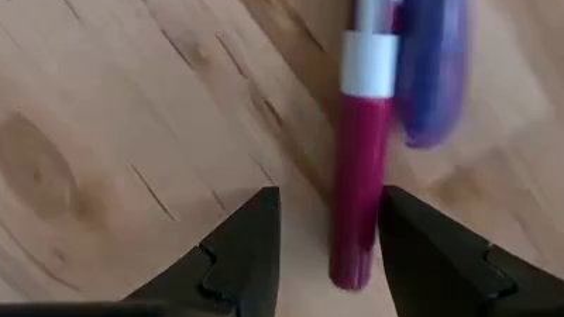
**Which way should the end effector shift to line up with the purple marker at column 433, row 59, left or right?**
right

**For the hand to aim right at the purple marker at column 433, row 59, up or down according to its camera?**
up

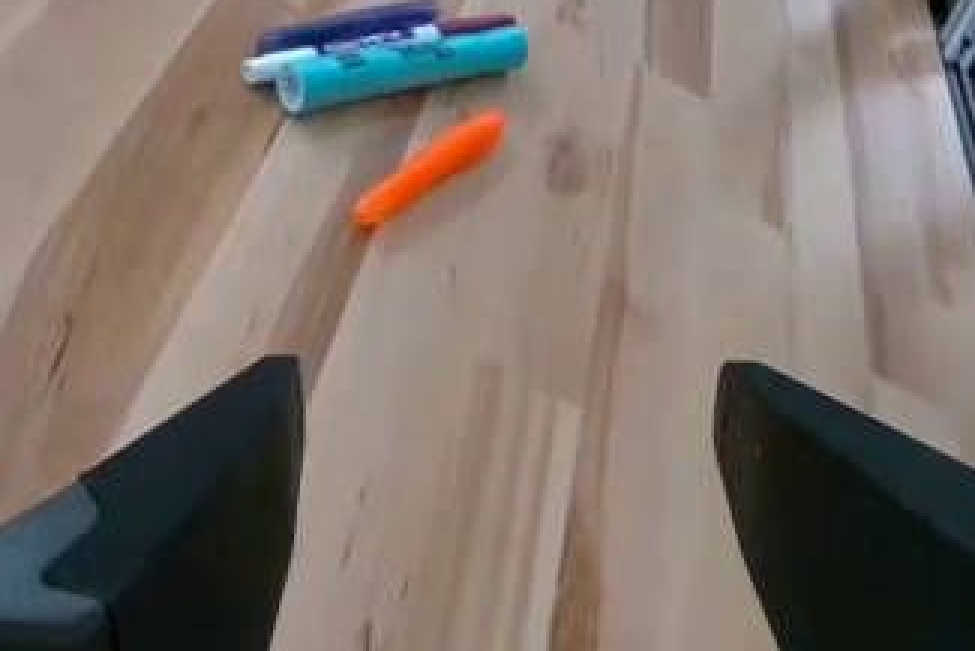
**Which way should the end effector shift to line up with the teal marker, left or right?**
left

